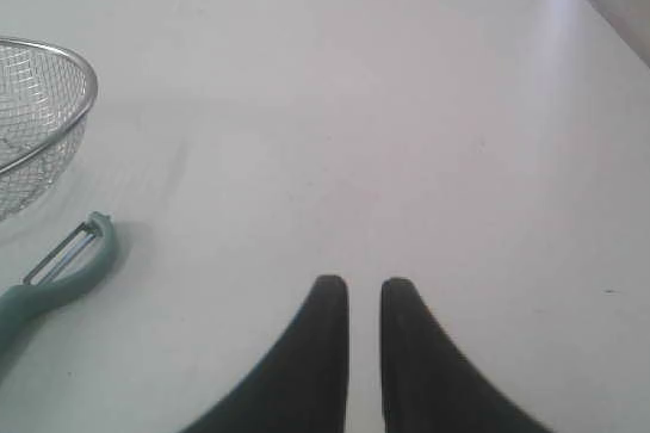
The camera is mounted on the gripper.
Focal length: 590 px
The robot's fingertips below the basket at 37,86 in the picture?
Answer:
Yes.
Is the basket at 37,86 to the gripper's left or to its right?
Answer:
Left!
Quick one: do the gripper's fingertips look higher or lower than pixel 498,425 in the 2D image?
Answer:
In the 2D image, the gripper's fingertips appear higher than pixel 498,425.
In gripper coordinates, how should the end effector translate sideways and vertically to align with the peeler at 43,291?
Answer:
Go 16.8 cm left and 9.9 cm down.
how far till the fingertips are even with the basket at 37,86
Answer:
Something like 33.3 cm.
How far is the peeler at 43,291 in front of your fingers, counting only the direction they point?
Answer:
Close to 17.2 cm.
